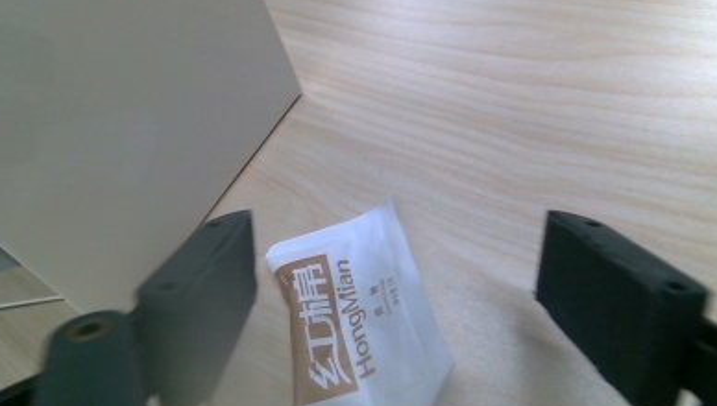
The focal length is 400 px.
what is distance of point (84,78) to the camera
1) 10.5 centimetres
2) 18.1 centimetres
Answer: 1
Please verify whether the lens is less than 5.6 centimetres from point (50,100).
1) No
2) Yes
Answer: 1
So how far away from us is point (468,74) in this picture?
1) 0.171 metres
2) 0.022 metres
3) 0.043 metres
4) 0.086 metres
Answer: 1
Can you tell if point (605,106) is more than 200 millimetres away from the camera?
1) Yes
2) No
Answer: 2
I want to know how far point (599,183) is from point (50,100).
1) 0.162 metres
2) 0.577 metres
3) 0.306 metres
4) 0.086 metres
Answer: 1
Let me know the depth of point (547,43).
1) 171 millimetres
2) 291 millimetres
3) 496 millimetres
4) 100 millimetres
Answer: 1
